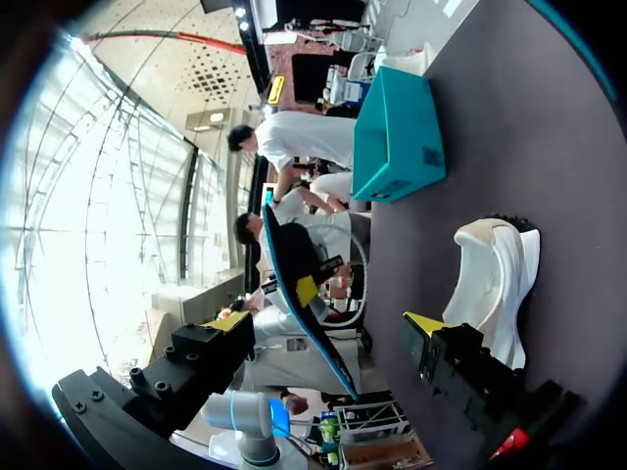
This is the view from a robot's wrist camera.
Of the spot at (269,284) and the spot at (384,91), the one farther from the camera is the spot at (384,91).
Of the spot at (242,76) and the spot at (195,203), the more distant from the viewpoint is the spot at (195,203).
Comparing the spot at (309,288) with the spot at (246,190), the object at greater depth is the spot at (246,190).
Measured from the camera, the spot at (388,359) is 61.6 cm away.
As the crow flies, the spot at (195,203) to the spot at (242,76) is 423.9 cm.
